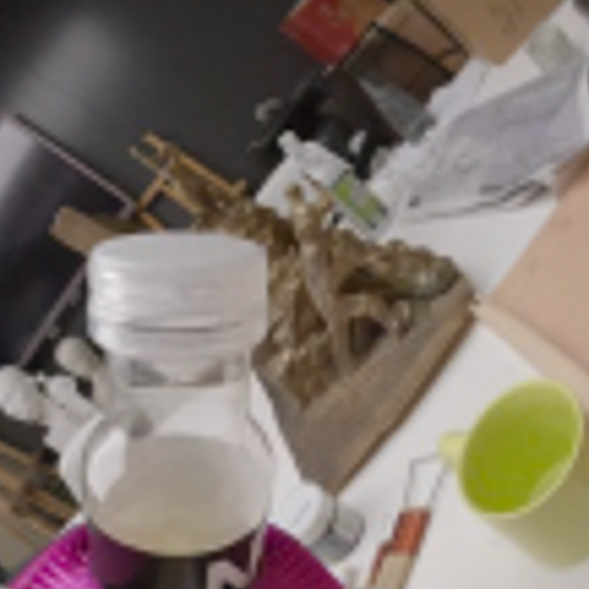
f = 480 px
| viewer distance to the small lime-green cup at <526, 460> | 26.1 centimeters. |
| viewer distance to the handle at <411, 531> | 33.2 centimeters. |
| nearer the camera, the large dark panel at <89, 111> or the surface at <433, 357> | The surface at <433, 357>. |
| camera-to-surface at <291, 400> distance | 60.1 centimeters. |
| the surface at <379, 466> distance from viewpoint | 43.0 centimeters. |
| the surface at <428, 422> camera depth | 42.0 centimeters. |
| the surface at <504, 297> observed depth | 43.9 centimeters. |
